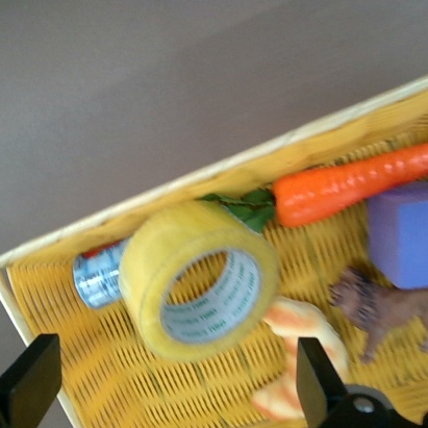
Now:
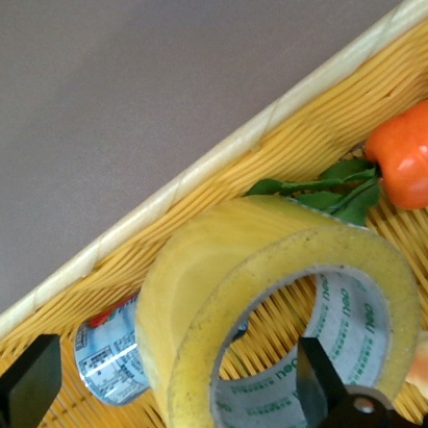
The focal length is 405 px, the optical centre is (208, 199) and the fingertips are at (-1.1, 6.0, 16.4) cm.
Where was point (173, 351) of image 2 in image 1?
[147, 278]
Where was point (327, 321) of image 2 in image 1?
[228, 279]
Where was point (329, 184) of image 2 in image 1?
[247, 204]
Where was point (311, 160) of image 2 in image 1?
[241, 187]
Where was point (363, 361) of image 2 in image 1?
[243, 304]
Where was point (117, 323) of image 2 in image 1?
[104, 258]
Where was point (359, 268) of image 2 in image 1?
[251, 253]
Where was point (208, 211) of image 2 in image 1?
[177, 205]
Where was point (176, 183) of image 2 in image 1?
[163, 187]
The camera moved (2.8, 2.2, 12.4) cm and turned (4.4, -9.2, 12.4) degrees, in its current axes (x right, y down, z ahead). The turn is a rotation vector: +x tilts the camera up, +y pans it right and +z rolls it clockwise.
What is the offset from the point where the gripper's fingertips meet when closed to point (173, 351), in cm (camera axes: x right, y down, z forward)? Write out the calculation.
Same point in image 1: (147, 278)
Lens distortion: small
With the camera's turn undone = (147, 278) rotated by (-4.4, 9.2, -12.4) degrees = (233, 314)
Parallax in x = 233 - 173 = 60 px
Pixels from centre = 233 - 208 = 25 px
Depth = (focal length · move right - pixels from centre · move ahead) / parallax = (405 · 2.8 - 25 · 12.4) / 60 = (1134 - 310) / 60 = 824 / 60 = 13.7 cm
Right of the camera = (x - centre x) · depth / focal length = (173 - 208) · 13.7 / 405 = -1.2 cm
Down from the camera = (y - centre y) · depth / focal length = (351 - 199) · 13.7 / 405 = 5.1 cm
From the fingertips = (right, down, depth) - fingertips = (-1.2, 5.1, 13.7) - (-1.1, 6.0, 16.4) = (-0.1, -0.9, -2.7) cm
Is that point where the fingertips would close? maybe
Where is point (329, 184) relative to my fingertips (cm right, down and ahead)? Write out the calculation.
Same point in image 1: (247, 204)
Lens distortion: small
With the camera's turn undone = (247, 204) rotated by (-4.4, 9.2, -12.4) degrees = (318, 220)
Parallax in y = 220 - 184 = 36 px
Pixels from centre = 220 - 199 = 21 px
Depth = (focal length · move down - pixels from centre · move ahead) / parallax = (405 · 2.2 - 21 · 12.4) / 36 = (891 - 260.4) / 36 = 630.6 / 36 = 17.5 cm
Right of the camera = (x - centre x) · depth / focal length = (329 - 208) · 17.5 / 405 = 5.2 cm
Down from the camera = (y - centre y) · depth / focal length = (184 - 199) · 17.5 / 405 = -0.6 cm
From the fingertips = (right, down, depth) - fingertips = (5.2, -0.6, 17.5) - (-1.1, 6.0, 16.4) = (6.3, -6.6, 1.1) cm
Is that point where the fingertips would close? no
